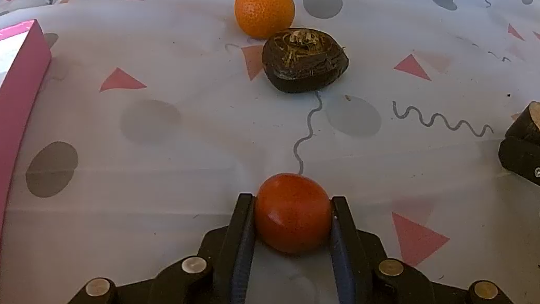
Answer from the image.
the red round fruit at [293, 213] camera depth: 10.4 centimeters.
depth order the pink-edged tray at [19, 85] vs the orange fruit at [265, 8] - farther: The orange fruit.
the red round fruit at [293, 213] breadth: 2.7 centimeters.
